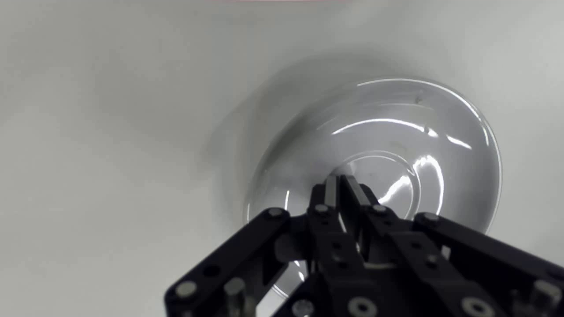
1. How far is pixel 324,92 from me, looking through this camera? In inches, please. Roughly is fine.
6 inches from the camera.
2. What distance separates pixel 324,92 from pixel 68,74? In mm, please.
I'd say 123 millimeters.
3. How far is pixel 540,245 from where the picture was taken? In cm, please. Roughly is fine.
It's about 21 centimeters away.
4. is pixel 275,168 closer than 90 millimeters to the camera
No.
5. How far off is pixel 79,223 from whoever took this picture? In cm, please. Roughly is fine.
16 centimeters.
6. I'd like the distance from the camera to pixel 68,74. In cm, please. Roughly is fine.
About 14 centimeters from the camera.
